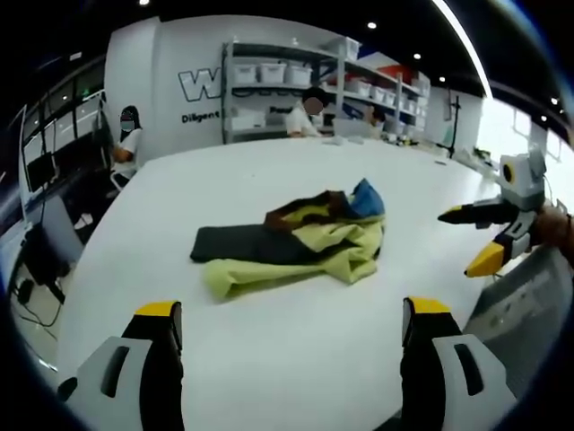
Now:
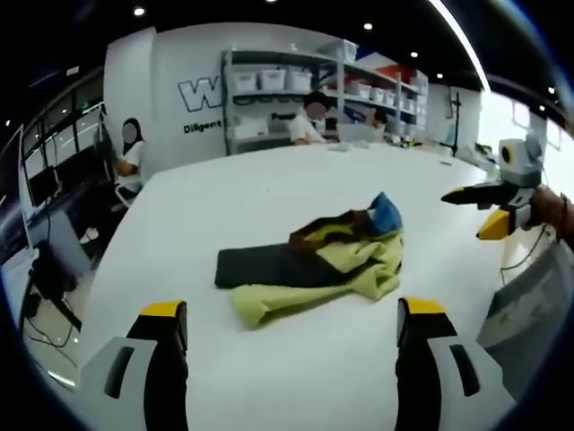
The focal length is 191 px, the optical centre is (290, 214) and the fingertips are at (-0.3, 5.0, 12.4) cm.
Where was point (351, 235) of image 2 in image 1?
[327, 217]
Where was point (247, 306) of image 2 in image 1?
[217, 279]
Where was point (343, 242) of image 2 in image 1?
[319, 224]
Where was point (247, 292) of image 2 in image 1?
[220, 266]
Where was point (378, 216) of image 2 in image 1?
[357, 200]
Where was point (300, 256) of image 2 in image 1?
[275, 236]
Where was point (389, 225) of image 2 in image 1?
[369, 210]
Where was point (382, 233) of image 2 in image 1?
[360, 216]
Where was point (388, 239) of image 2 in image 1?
[368, 224]
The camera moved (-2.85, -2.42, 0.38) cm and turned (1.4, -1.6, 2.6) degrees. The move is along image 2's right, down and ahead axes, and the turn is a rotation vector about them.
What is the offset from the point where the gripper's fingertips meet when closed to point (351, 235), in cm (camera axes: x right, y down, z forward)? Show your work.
In image 1: (327, 217)
Lens distortion: too large to triangulate
Depth by eye ~ 28.1 cm
Right of the camera ~ 9.3 cm
Down from the camera ~ 3.2 cm
From the fingertips = (right, down, depth) - fingertips = (9.3, 3.2, 28.1) - (-0.3, 5.0, 12.4) = (9.6, -1.8, 15.7) cm
Would closing now pinch that exact spot? no
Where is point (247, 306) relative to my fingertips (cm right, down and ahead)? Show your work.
In image 1: (217, 279)
Lens distortion: too large to triangulate
Depth by eye ~ 19.9 cm
Right of the camera ~ -5.0 cm
Down from the camera ~ 10.6 cm
From the fingertips = (right, down, depth) - fingertips = (-5.0, 10.6, 19.9) - (-0.3, 5.0, 12.4) = (-4.7, 5.6, 7.5) cm
Would closing now pinch that exact spot? no
